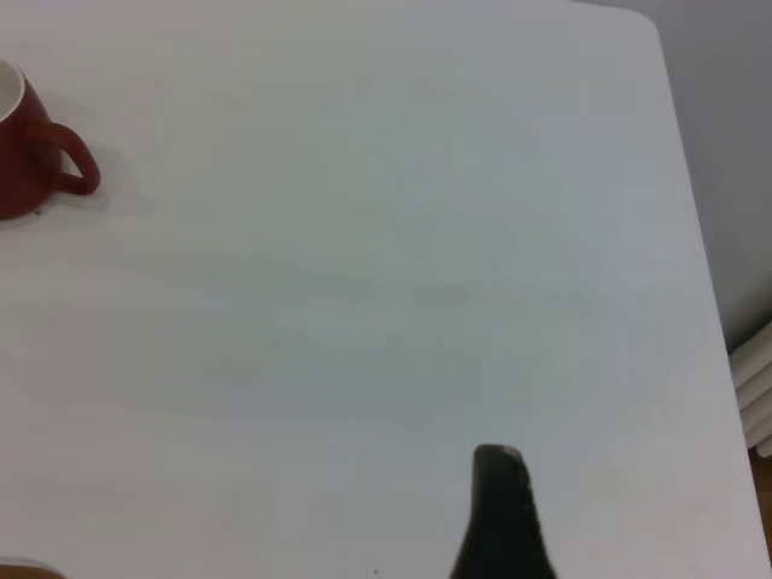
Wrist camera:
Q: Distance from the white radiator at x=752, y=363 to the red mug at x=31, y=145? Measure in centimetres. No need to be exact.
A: 115 cm.
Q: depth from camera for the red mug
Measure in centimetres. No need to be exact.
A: 49 cm.
